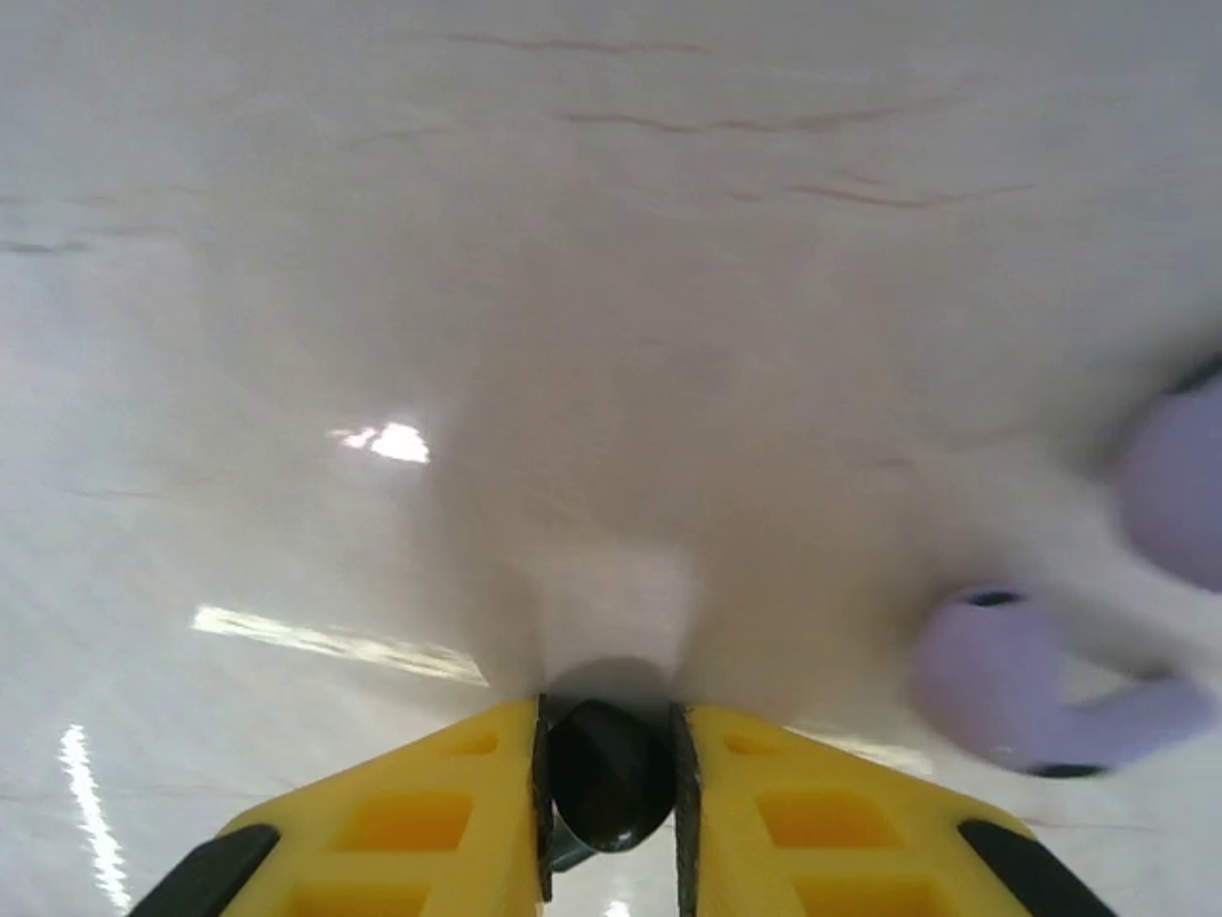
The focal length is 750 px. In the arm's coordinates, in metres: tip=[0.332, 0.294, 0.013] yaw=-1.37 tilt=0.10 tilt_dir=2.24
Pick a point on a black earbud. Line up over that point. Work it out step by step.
Black earbud: at (611, 780)
Where the gripper would land: (614, 744)
Gap right in the image: about 0.000 m
Gap up in the image: about 0.002 m
Image right, in the arm's axes = (cos(yaw), sin(yaw)) = (cos(-1.37), sin(-1.37)) = (0.199, -0.980)
Image up, in the arm's axes = (-sin(yaw), cos(yaw)) = (0.980, 0.199)
Move = gap right * image right + gap up * image up = 0.000 * (0.199, -0.980) + 0.002 * (0.980, 0.199) = (0.002, 0.000) m
Goal = tip + move = (0.332, 0.294) + (0.002, 0.000) = (0.334, 0.294) m
Distance to move = sqrt(0.002^2 + 0.000^2) = 0.002 m
Already lined up (within 0.02 m)? 0.002 < 0.02, so yes
